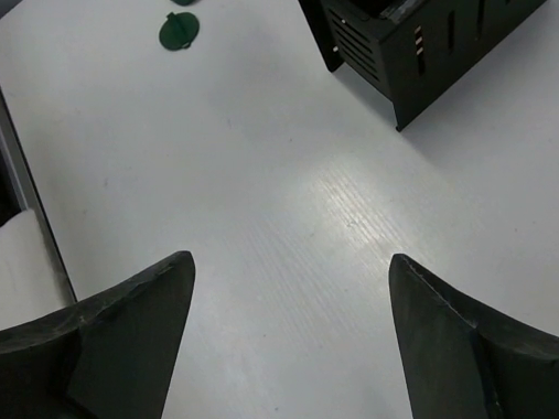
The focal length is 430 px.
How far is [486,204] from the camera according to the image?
0.34 m

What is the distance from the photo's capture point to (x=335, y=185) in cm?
39.9

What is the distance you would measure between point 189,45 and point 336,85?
200 millimetres

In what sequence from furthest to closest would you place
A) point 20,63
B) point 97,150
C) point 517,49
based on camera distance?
point 20,63, point 97,150, point 517,49

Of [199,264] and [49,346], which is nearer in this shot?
[49,346]

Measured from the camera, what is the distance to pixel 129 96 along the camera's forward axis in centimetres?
53.1

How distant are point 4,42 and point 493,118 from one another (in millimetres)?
685

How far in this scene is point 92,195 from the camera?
19.82 inches

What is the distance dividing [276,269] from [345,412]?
132mm

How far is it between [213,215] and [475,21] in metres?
0.29

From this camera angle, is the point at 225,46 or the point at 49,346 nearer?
the point at 49,346

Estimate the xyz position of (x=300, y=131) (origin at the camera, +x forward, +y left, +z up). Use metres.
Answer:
(0.430, -0.021, 0.077)

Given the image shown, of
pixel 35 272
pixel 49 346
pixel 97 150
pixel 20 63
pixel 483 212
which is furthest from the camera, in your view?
pixel 20 63

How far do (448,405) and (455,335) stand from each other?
0.64 inches

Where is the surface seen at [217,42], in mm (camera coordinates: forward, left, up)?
(506, 71, 194)

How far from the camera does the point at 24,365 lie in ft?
0.22

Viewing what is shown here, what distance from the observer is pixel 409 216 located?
1.198ft

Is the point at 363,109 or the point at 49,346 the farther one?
the point at 363,109

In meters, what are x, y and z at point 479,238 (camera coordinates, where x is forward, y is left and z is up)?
(0.339, -0.161, -0.024)

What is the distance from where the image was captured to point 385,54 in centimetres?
29.2

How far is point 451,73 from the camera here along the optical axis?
0.37 metres

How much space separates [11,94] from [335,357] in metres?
0.57

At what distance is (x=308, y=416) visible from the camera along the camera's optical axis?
0.35m
